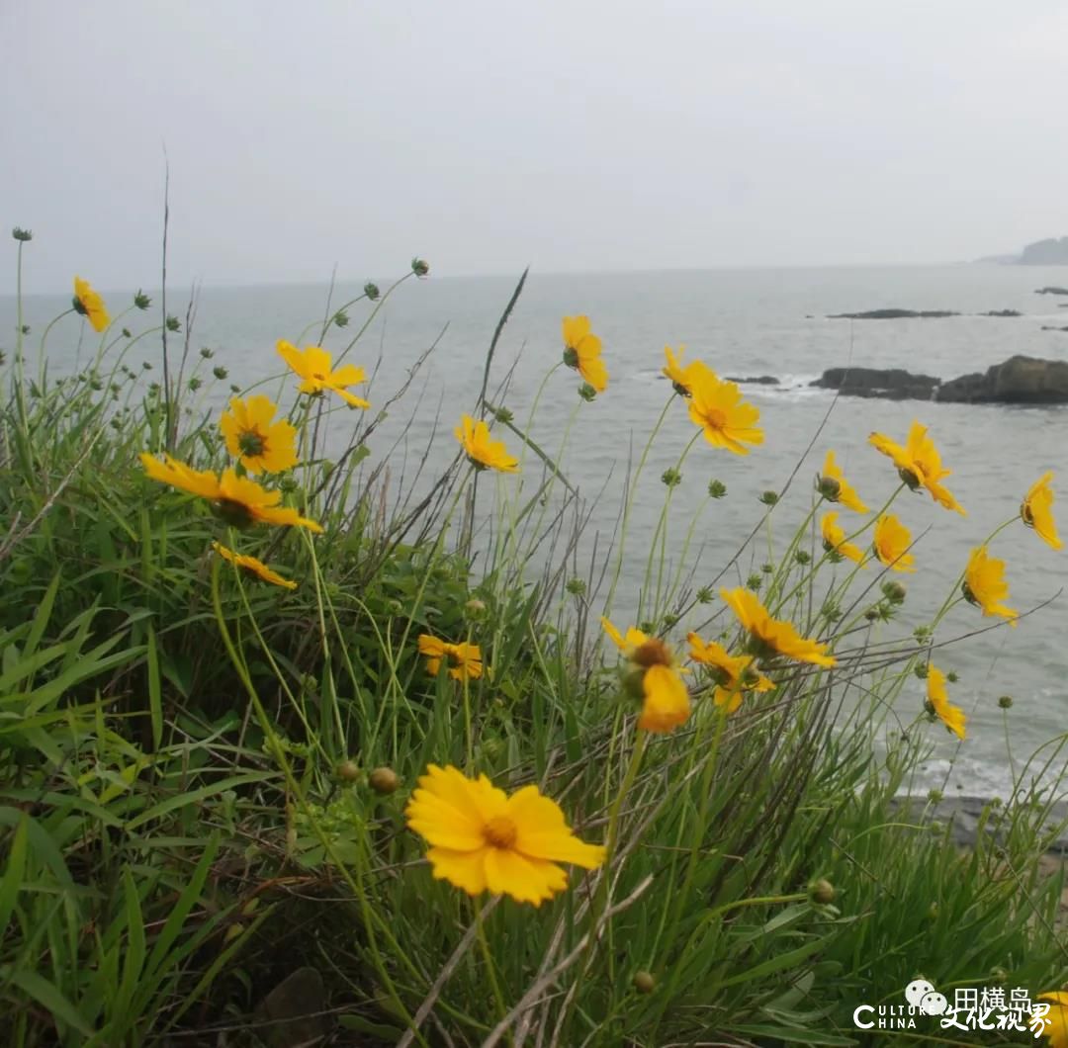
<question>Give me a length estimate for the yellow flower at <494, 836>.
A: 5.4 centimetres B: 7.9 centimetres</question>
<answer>A</answer>
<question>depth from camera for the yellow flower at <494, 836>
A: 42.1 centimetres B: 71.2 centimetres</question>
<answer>A</answer>
